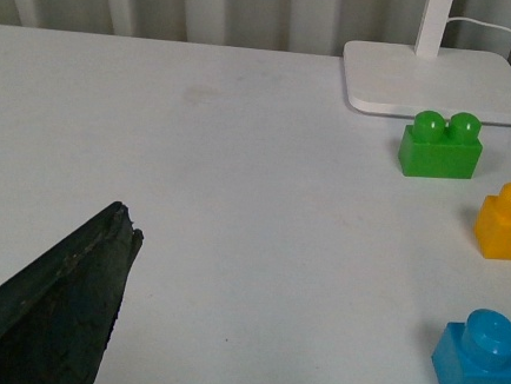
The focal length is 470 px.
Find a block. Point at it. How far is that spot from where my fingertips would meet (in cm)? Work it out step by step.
Where the fingertips would meet: pixel (325, 218), depth ≈ 10.2 cm
Block: pixel (436, 149), depth ≈ 43.3 cm
Ahead = object depth - fingertip depth = 43.3 - 10.2 = 33.1 cm
Right of the fingertips ≈ 13.6 cm
Down from the fingertips ≈ -0.4 cm
Distance = √(ahead² + right² + down²) = √(33.1² + 13.6² + (-0.4)²) = 35.8 cm
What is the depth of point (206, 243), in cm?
37.5
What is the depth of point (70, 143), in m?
0.48
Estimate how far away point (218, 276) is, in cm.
34.9
